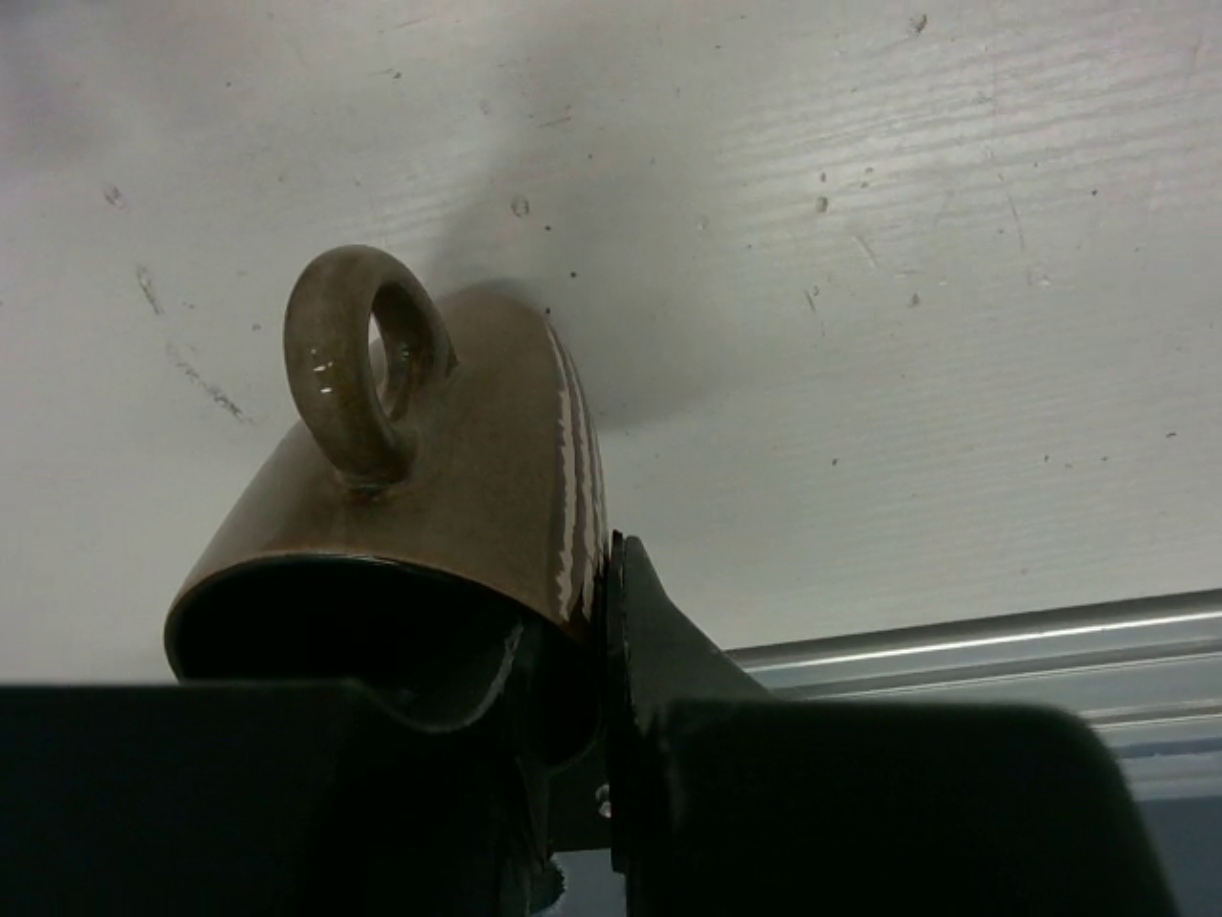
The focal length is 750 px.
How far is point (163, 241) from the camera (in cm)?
17.3
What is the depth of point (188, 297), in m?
0.180
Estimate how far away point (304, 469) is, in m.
0.106
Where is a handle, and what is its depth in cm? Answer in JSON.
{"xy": [350, 285], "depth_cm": 8.9}
